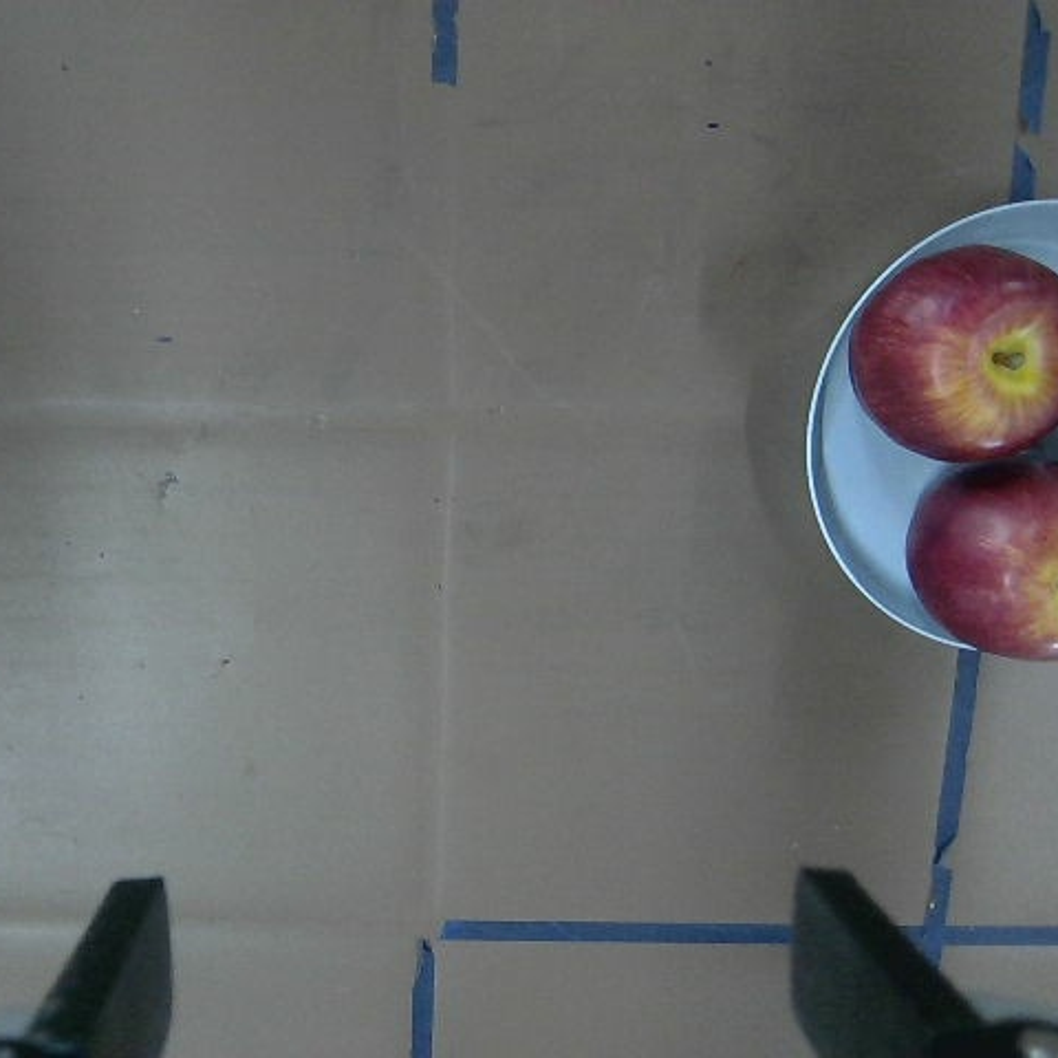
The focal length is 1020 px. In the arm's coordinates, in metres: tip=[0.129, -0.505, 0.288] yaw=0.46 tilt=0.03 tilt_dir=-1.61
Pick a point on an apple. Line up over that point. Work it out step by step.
Apple: at (975, 342)
Going straight down, the gripper lands at: (440, 584)
Error right in the picture ≈ 0.186 m
Error up in the picture ≈ 0.096 m
Picture right, in the arm's axes = (cos(yaw), sin(yaw)) = (cos(0.46), sin(0.46)) = (0.896, 0.444)
Picture up, in the arm's axes = (-sin(yaw), cos(yaw)) = (-0.444, 0.896)
Move = error right × picture right + error up × picture up = 0.186 × (0.896, 0.444) + 0.096 × (-0.444, 0.896) = (0.124, 0.169) m
Goal = tip + move = (0.129, -0.505) + (0.124, 0.169) = (0.253, -0.336) m
Length of the move = √(0.124² + 0.169²) = 0.210 m
Lined up before the move (within 0.02 m)? 0.210 ≥ 0.02, so no
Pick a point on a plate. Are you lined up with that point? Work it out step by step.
Plate: at (867, 479)
Going straight down, the gripper lands at: (440, 584)
Error right in the picture ≈ 0.179 m
Error up in the picture ≈ 0.044 m
Picture right, in the arm's axes = (cos(yaw), sin(yaw)) = (cos(0.46), sin(0.46)) = (0.896, 0.444)
Picture up, in the arm's axes = (-sin(yaw), cos(yaw)) = (-0.444, 0.896)
Move = error right × picture right + error up × picture up = 0.179 × (0.896, 0.444) + 0.044 × (-0.444, 0.896) = (0.141, 0.119) m
Goal = tip + move = (0.129, -0.505) + (0.141, 0.119) = (0.270, -0.386) m
Length of the move = √(0.141² + 0.119²) = 0.185 m
Lined up (within 0.02 m)? 0.185 ≥ 0.02, so no
